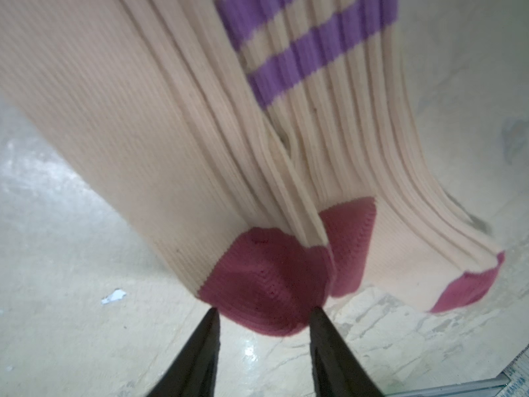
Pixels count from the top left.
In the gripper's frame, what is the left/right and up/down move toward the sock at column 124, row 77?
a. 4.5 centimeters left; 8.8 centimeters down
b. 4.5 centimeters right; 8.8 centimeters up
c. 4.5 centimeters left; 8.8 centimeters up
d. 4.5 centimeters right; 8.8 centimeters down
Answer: c
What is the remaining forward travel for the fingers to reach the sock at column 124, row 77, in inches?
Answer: 0.6 inches
